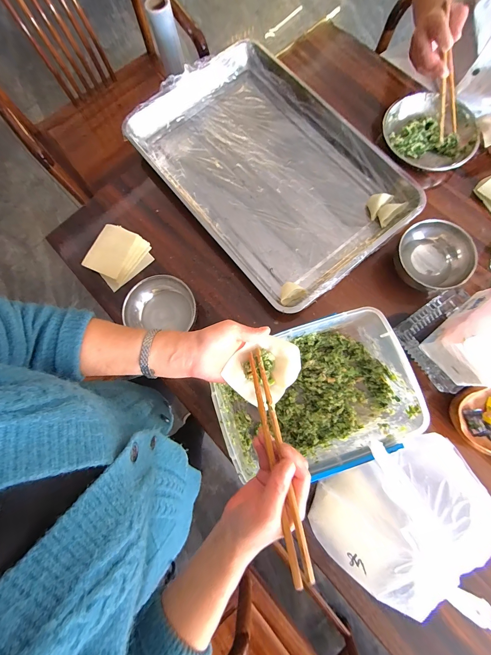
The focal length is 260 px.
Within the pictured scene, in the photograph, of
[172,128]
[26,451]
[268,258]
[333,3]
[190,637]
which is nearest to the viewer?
[26,451]

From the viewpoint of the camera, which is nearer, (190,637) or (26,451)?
(26,451)

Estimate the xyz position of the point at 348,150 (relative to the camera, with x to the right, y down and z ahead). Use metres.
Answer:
(0.235, -0.403, 0.599)

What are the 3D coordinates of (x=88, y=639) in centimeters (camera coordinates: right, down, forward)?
(-9.8, 19.5, 16.5)

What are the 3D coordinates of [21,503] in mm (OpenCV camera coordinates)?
(-151, 118, 177)

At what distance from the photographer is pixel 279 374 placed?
0.343 m

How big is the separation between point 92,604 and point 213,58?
918 mm

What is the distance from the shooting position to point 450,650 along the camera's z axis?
44.0cm

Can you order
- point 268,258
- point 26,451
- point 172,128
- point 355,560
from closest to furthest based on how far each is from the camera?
point 26,451, point 355,560, point 268,258, point 172,128

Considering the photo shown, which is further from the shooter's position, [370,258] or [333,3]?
[333,3]

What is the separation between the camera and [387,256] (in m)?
0.604

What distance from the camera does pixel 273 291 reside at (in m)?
0.551

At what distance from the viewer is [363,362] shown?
50.9cm

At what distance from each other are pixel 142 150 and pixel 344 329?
59.1 centimetres

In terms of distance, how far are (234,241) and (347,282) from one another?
0.863ft

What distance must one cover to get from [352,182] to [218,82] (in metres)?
0.408

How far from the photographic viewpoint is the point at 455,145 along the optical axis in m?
0.588

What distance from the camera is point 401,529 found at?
33.9 cm

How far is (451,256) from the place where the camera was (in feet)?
1.619

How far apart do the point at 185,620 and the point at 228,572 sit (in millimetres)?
60

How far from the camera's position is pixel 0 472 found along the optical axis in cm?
17.1

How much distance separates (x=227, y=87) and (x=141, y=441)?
80.3cm

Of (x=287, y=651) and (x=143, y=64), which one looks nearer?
(x=287, y=651)
